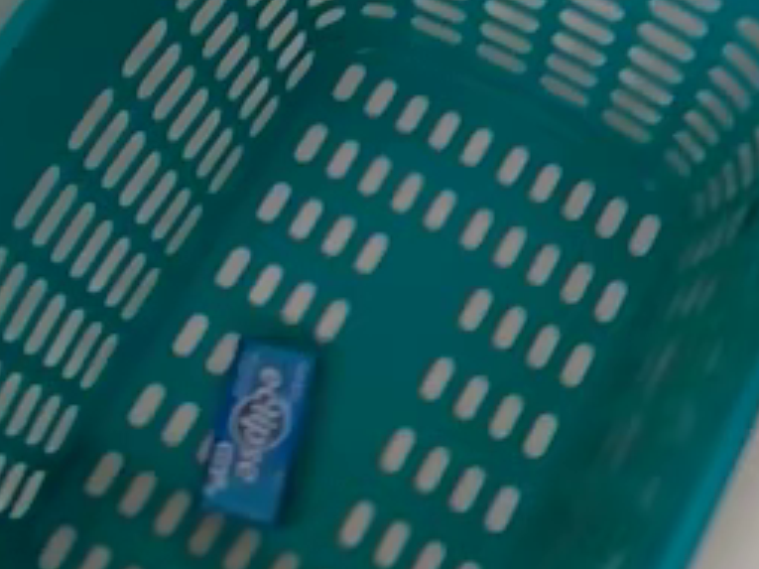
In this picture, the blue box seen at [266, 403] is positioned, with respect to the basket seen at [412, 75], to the left.
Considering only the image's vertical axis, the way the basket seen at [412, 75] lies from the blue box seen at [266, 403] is up.
